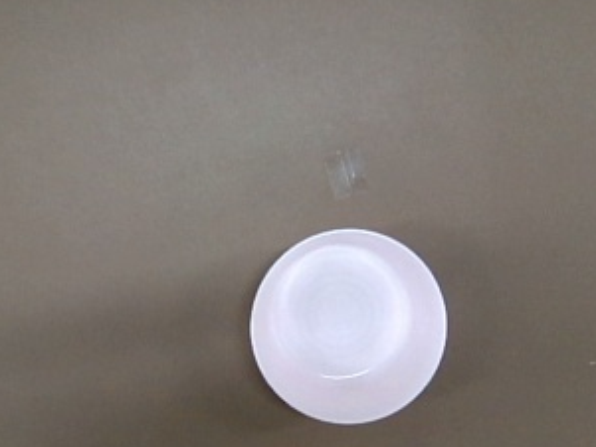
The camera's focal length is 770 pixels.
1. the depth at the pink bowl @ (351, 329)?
About 51.1 cm.
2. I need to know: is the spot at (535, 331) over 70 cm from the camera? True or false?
False.
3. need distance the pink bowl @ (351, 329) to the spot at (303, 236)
About 6.9 cm.
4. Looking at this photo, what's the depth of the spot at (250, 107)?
About 49.9 cm.
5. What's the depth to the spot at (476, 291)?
About 51.9 cm.
